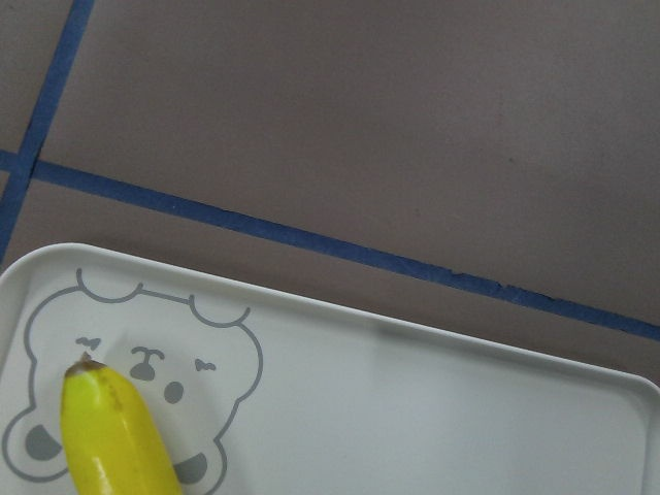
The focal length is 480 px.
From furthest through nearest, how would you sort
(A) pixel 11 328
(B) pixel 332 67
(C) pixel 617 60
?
(C) pixel 617 60 → (B) pixel 332 67 → (A) pixel 11 328

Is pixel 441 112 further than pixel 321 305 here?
Yes

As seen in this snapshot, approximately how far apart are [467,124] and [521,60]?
6.1 cm

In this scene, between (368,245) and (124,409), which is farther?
(368,245)

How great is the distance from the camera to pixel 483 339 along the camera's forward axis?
267 millimetres

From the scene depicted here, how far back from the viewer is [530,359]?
27.4 centimetres

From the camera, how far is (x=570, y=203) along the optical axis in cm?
30.1

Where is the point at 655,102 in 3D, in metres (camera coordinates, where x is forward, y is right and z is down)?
(0.326, 0.222, -0.101)

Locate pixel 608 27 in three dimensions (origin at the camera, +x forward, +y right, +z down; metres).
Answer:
(0.325, 0.190, -0.152)

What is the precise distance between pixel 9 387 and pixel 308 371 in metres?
0.141

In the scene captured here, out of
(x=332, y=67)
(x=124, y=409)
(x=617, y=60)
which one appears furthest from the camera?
(x=617, y=60)

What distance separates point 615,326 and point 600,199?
80 millimetres

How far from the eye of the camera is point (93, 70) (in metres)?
0.250

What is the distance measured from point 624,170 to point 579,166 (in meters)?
0.035

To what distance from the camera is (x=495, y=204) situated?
290 mm

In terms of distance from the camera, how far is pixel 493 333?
0.279m

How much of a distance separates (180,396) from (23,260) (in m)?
0.097

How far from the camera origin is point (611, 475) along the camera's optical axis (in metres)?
0.282

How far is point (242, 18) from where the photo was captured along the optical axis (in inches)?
10.64

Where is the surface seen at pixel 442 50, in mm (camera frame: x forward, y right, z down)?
(295, 69, -123)

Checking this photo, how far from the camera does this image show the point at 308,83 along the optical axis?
0.274 metres

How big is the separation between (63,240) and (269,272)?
103 mm
